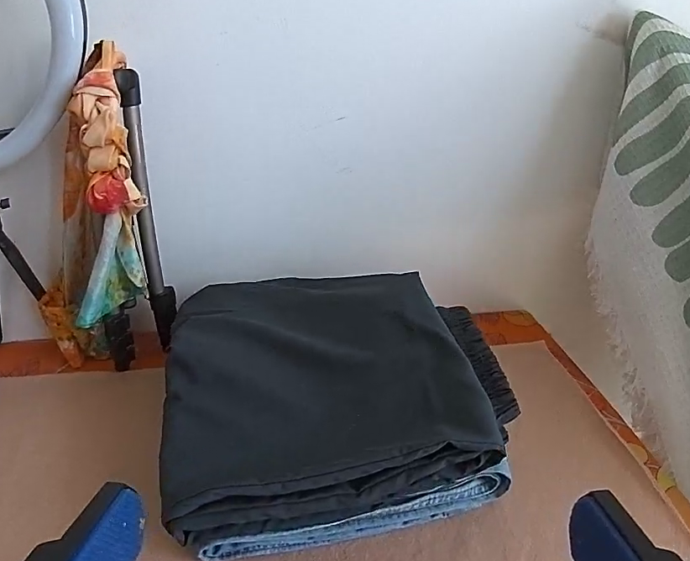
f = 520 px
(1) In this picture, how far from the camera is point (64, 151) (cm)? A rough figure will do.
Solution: 46 cm.
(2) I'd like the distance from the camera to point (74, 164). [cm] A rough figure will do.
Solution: 43 cm.
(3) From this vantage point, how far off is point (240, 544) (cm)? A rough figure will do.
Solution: 32 cm.
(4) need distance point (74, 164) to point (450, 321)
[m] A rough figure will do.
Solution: 0.37 m.
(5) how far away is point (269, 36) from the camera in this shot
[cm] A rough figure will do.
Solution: 47 cm.
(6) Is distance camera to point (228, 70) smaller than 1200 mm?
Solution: Yes.
